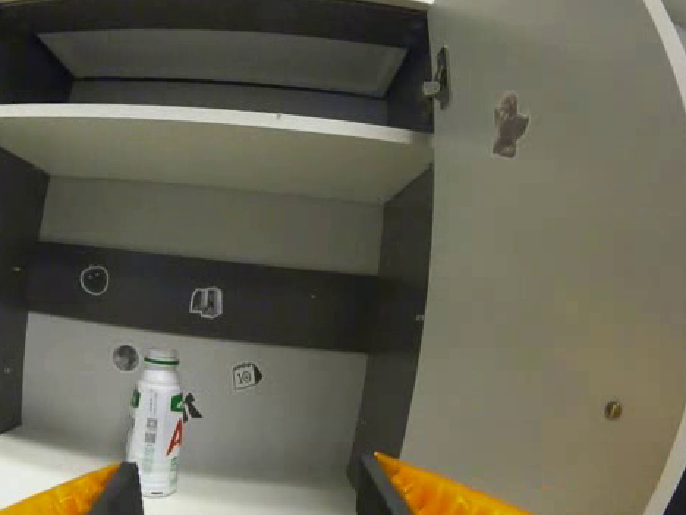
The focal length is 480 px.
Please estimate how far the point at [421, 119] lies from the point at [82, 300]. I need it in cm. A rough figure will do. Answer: About 49 centimeters.
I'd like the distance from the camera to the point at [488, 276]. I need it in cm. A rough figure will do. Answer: The depth is 27 centimeters.
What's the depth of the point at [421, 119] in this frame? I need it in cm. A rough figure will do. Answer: I'd say 45 centimeters.
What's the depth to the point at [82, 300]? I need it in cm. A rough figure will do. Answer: 55 centimeters from the camera.
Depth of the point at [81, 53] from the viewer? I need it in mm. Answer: 501 millimeters from the camera.
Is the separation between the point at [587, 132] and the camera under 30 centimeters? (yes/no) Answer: Yes
